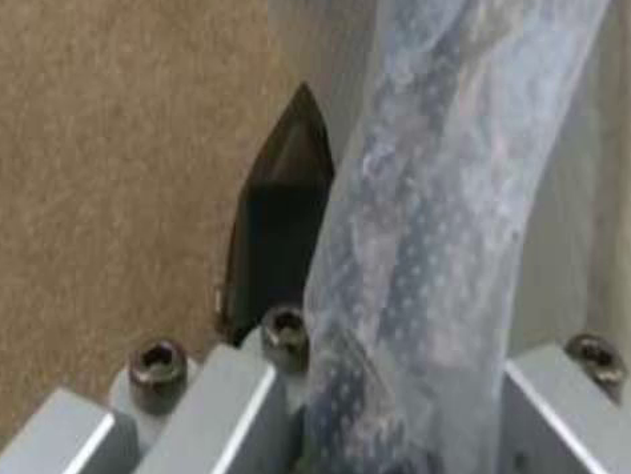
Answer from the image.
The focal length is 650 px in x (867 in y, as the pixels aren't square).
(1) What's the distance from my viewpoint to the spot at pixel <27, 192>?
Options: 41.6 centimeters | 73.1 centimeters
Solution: 41.6 centimeters
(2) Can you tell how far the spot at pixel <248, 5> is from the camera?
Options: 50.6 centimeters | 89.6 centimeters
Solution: 50.6 centimeters
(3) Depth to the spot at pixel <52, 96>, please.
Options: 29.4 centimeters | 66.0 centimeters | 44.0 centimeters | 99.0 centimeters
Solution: 44.0 centimeters
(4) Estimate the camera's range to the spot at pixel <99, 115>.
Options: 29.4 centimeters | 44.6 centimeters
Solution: 44.6 centimeters
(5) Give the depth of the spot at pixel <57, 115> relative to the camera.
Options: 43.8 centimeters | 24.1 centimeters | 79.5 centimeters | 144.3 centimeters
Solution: 43.8 centimeters
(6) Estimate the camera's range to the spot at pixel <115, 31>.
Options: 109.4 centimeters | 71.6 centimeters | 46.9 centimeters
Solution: 46.9 centimeters
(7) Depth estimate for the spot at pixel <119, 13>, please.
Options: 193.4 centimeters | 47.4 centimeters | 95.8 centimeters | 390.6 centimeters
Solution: 47.4 centimeters
